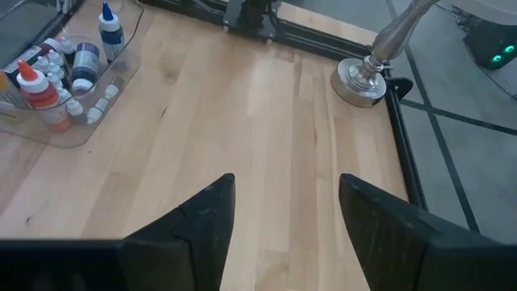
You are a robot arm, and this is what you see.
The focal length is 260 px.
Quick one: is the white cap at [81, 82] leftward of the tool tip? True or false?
True.

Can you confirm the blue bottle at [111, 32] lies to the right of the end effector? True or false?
False.

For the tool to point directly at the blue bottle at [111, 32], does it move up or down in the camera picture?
Up.

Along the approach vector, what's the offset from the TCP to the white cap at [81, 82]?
32.3 centimeters.

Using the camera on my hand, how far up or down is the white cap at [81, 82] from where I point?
0.3 centimeters up.

